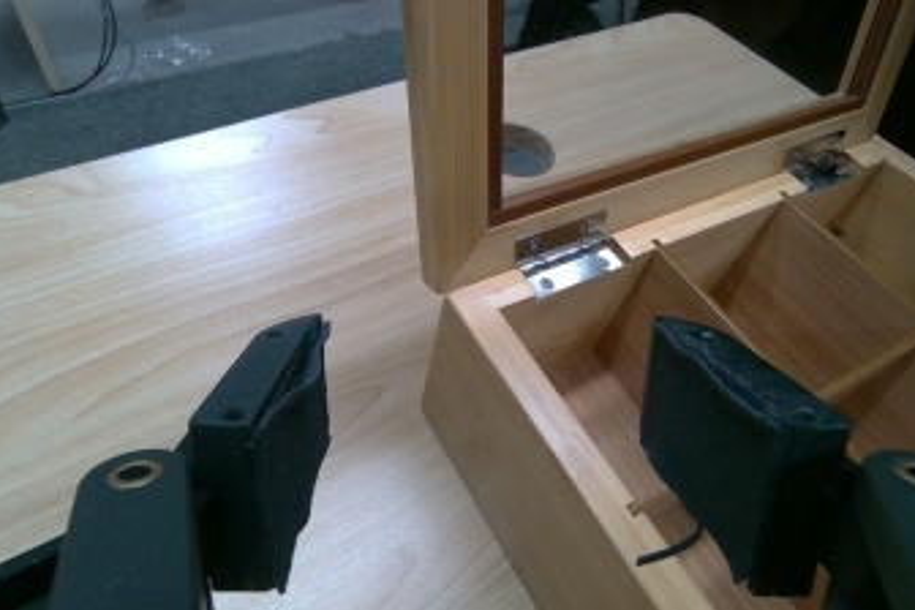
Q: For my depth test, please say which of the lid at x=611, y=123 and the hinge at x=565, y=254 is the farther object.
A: the lid
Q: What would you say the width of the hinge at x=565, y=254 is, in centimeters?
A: approximately 1.9 centimeters
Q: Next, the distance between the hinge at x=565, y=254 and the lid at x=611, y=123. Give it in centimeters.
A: approximately 21.7 centimeters
